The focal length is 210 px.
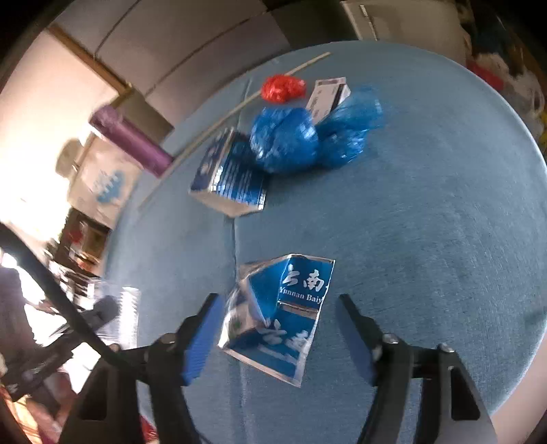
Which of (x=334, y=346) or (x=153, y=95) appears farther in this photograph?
(x=153, y=95)

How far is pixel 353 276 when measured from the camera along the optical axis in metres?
0.147

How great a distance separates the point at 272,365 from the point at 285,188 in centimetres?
16.8

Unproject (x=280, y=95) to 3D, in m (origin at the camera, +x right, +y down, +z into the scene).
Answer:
(0.009, -0.229, 0.278)

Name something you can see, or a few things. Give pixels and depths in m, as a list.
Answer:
- blue box [229,174]: 0.201 m
- crumpled blue wrapper [280,314]: 0.155 m
- red wad [282,87]: 0.267 m

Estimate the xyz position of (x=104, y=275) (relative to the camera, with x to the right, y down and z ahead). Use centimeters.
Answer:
(-42.2, 9.1, 38.8)

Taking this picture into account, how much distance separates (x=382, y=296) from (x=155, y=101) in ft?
3.139

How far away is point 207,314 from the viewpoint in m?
0.086

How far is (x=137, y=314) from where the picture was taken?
256 mm

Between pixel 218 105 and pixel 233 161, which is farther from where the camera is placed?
pixel 218 105

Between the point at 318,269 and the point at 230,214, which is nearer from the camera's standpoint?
the point at 318,269

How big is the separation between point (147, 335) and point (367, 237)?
0.955 feet

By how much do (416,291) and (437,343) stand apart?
0.140 feet

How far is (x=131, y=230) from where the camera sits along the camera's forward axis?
0.389m

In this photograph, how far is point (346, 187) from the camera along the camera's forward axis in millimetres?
181

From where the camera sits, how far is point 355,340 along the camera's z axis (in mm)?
76

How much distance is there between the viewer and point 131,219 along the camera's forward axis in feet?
1.379

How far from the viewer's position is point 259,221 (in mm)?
212
